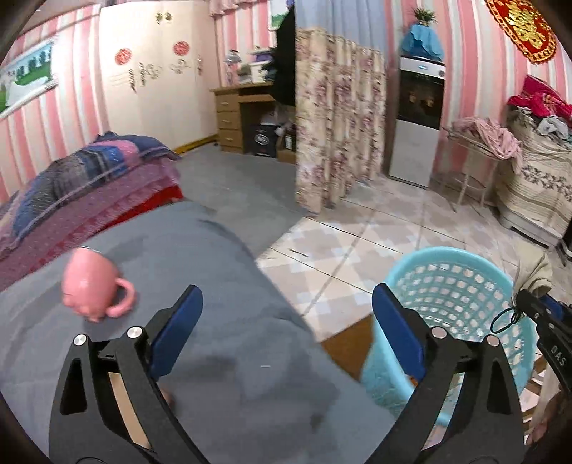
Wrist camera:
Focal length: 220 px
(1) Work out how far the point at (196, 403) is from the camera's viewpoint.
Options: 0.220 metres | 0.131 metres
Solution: 0.131 metres
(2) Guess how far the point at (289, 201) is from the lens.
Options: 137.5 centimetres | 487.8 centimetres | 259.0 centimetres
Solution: 137.5 centimetres
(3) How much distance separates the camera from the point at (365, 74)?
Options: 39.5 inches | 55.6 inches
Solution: 39.5 inches
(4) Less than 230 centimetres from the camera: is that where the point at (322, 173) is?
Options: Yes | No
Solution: Yes
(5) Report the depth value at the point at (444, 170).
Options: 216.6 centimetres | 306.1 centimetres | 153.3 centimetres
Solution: 153.3 centimetres
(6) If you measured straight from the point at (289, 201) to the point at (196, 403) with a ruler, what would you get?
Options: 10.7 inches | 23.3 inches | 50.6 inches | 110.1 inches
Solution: 50.6 inches
